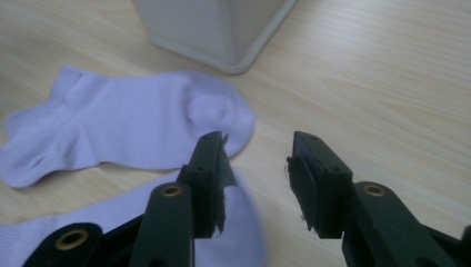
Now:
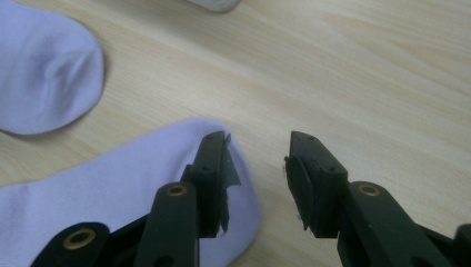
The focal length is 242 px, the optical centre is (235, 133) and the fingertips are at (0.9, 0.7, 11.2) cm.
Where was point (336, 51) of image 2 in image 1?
[333, 109]
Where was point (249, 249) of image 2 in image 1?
out of view
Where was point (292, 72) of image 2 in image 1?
[296, 126]
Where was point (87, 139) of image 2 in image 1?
[114, 178]
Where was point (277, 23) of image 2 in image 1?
[282, 85]
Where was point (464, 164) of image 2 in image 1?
[459, 214]
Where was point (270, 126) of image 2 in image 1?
[275, 172]
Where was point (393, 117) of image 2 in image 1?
[387, 167]
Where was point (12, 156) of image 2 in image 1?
[48, 191]
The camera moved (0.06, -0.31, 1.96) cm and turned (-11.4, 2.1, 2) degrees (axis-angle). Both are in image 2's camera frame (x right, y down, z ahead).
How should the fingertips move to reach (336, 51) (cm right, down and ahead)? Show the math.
Match in image 1: (333, 109)
Lens distortion: small
Corrected for the turn = (333, 109) rotated by (11.4, -2.1, -2) degrees = (325, 56)
Shift in x = 325 - 336 = -11 px
Pixels from centre = 325 - 235 = 90 px
Depth = (focal length × move right - pixels from centre × move ahead) / shift = (242 × 0.06 - 90 × 1.96) / (-11) = (14.52 - 176.4) / (-11) = -161.88 / (-11) = 14.7 cm
Right of the camera = (x - centre x) × depth / focal length = (336 - 235) × 14.7 / 242 = 6.1 cm
Down from the camera = (y - centre y) × depth / focal length = (51 - 133) × 14.7 / 242 = -5.0 cm
From the fingertips = (right, down, depth) - fingertips = (6.1, -5.0, 14.7) - (0.9, 0.7, 11.2) = (5.2, -5.7, 3.5) cm
Would closing now pinch that exact spot? no
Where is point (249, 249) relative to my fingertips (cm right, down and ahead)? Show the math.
Match in image 1: out of view, so can't triangulate
Estimated depth ≈ 12.3 cm
Right of the camera = (x - centre x) × depth / focal length = (249 - 235) × 12.3 / 242 = 0.7 cm
Down from the camera = (y - centre y) × depth / focal length = (249 - 133) × 12.3 / 242 = 5.9 cm
From the fingertips = (right, down, depth) - fingertips = (0.7, 5.9, 12.3) - (0.9, 0.7, 11.2) = (-0.2, 5.2, 1.1) cm
Would closing now pinch that exact spot? no
